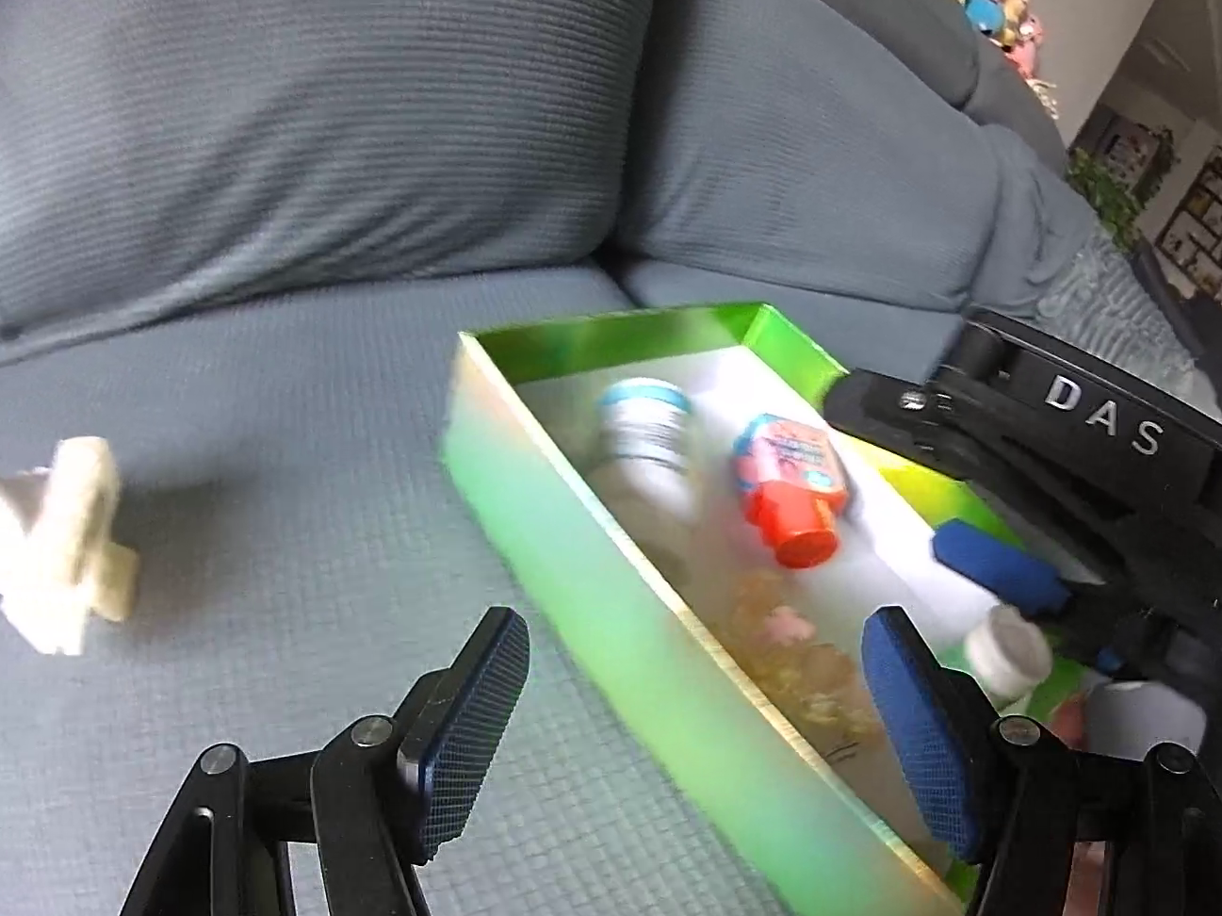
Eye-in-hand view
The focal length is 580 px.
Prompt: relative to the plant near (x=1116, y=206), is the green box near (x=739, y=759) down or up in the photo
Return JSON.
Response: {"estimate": "down"}

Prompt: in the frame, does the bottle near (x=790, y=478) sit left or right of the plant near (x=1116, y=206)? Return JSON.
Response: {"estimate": "left"}

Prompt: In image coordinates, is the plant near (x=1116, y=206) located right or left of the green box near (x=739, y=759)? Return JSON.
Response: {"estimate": "right"}

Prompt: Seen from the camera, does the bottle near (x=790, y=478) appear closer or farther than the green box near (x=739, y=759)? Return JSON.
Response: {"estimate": "farther"}

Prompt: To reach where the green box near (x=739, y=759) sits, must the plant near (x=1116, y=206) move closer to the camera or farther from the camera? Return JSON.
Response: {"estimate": "closer"}

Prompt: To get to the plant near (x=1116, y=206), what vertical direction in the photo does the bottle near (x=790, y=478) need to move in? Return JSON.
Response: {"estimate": "up"}

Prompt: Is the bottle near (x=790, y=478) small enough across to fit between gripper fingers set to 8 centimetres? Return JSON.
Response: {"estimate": true}

